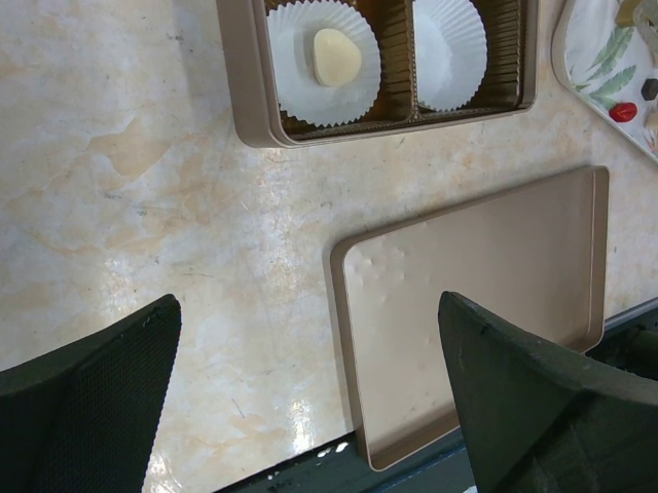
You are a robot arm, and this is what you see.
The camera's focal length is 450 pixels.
<question>Which of these is closer to the viewer: the surface at (277,73) or the surface at (373,319)?</question>
<answer>The closer one is the surface at (277,73).</answer>
<question>From where this photo was taken, how far away is the surface at (655,312) (inches)?</question>
<answer>That's 22.9 inches.</answer>
<question>How far does the camera sit from the surface at (60,43) (inches)?</question>
<answer>The camera is 8.5 inches from the surface at (60,43).</answer>
<question>Is the surface at (552,377) nearer the camera than the surface at (318,202) is? (Y/N)</question>
<answer>Y</answer>
<question>the camera and the surface at (502,442) more than 2.1 inches apart? (Y/N)</question>
<answer>Y</answer>
<question>Give the 3D distance separating the surface at (277,73) and the surface at (373,319). In inches, please.</question>
<answer>roughly 7.7 inches</answer>
